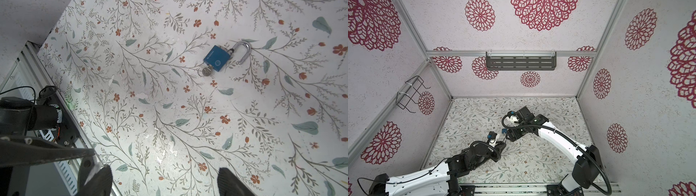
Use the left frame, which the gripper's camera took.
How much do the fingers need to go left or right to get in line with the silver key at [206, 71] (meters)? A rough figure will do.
About 0.09 meters right, I think.
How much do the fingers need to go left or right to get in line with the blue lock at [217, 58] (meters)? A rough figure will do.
About 0.10 meters right, I think.
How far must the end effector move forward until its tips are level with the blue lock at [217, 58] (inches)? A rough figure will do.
Approx. 8 inches.
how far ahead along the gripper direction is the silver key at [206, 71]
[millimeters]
Around 203 millimeters forward.
